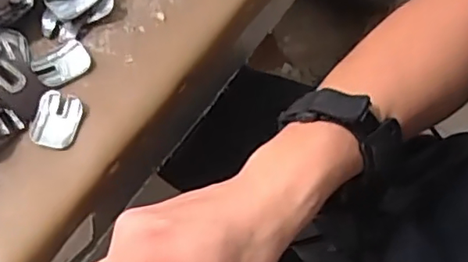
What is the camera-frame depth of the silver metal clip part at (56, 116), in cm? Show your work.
Edges: (67, 94), (46, 148)
Actual span across the line of sight: about 4.1 cm
Apparent span = sqrt((67 - 46)^2 + (148 - 94)^2) = 58 px
Focal length: about 570 px
Distance from the camera = focal length * actual span / apparent span = 570 * 4.1 / 58 = 40.3 cm
